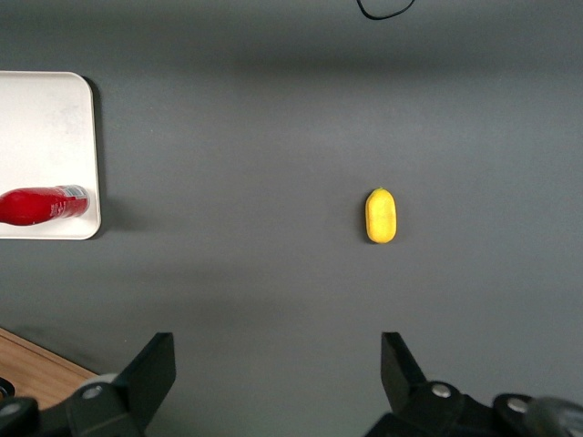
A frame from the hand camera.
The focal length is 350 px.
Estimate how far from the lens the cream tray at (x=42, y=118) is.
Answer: Around 55.9 cm.
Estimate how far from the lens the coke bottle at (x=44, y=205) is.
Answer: Around 46.3 cm.
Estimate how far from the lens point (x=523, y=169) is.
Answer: Around 57.9 cm.
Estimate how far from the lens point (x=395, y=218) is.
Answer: Around 54.8 cm.
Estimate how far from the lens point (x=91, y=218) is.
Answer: Around 58.1 cm.
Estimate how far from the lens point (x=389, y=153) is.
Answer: Around 57.2 cm.
